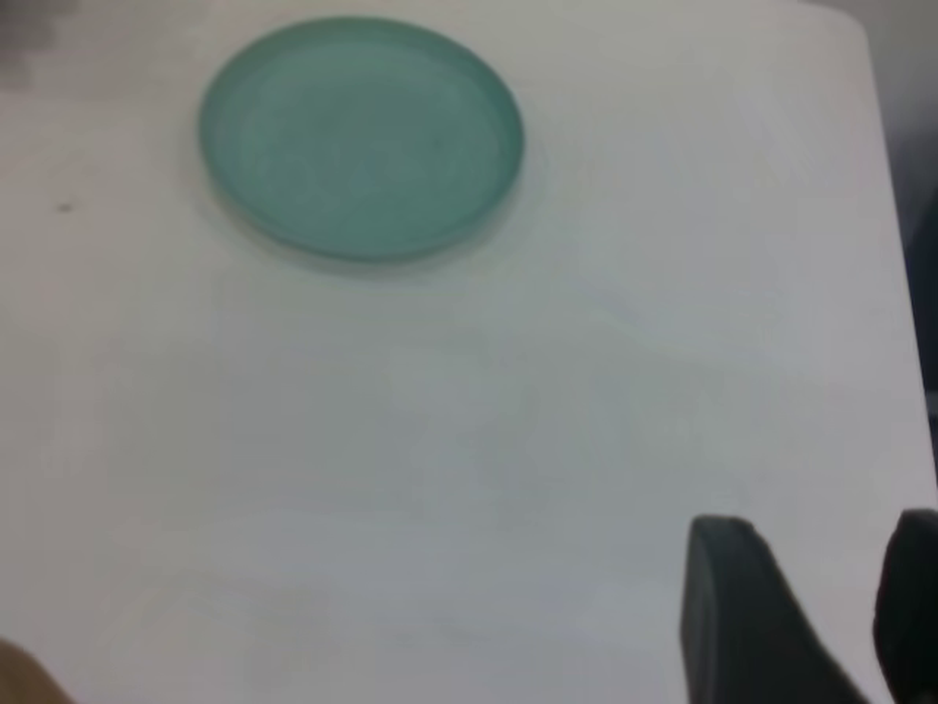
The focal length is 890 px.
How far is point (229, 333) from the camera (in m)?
0.504
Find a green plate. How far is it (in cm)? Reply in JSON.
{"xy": [364, 135], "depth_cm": 58.7}
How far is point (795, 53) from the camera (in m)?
0.677
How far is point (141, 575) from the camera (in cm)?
43.0
